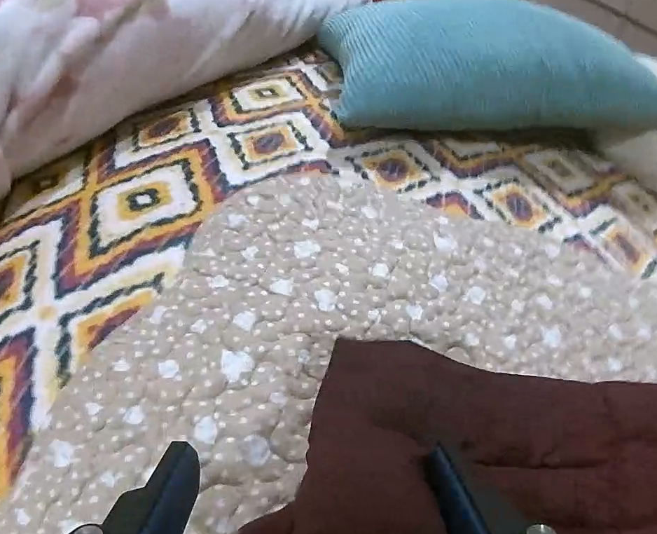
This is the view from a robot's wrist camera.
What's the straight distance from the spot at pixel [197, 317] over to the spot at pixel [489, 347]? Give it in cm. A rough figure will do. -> 18
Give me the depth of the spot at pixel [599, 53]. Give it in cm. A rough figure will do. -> 39
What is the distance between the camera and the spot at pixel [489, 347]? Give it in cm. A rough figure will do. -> 25
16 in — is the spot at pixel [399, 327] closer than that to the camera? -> yes
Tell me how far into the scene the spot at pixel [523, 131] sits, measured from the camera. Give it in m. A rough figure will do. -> 0.53
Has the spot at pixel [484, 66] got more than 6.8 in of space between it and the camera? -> yes
